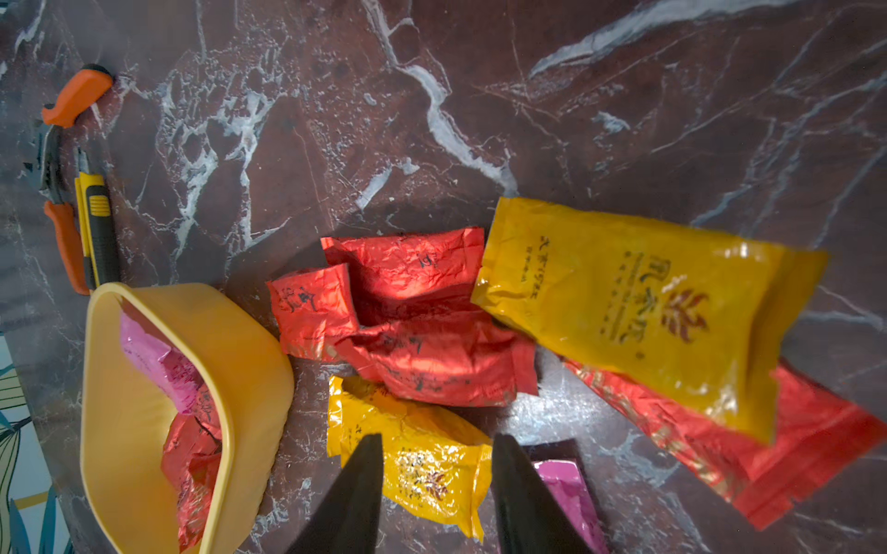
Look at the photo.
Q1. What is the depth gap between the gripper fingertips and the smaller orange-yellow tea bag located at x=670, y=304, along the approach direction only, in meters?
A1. approx. 0.022 meters

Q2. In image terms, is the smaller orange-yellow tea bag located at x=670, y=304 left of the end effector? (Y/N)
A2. N

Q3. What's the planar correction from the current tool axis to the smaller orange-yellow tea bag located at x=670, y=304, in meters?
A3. right 0.073 meters, up 0.035 meters

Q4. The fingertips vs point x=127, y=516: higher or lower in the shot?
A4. higher

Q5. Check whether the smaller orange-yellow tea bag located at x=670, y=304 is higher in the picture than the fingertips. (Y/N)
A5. Y

